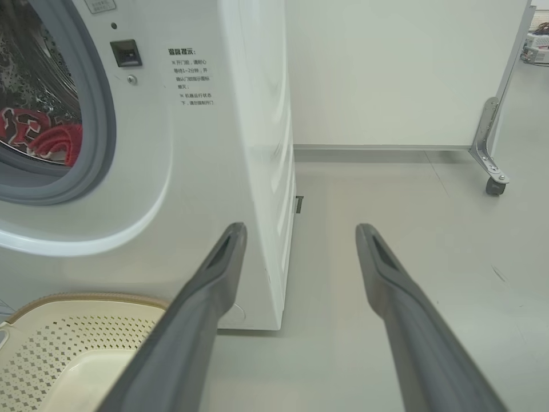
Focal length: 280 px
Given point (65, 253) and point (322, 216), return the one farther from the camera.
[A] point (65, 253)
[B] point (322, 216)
[B] point (322, 216)
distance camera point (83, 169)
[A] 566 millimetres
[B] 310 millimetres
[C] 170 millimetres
[B] 310 millimetres
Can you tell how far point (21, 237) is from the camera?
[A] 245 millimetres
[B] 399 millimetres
[B] 399 millimetres
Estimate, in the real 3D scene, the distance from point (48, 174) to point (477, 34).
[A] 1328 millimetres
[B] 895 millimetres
[B] 895 millimetres
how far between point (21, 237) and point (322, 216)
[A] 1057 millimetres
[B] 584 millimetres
[B] 584 millimetres
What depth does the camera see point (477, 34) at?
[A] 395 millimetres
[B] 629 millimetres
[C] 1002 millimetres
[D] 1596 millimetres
[B] 629 millimetres
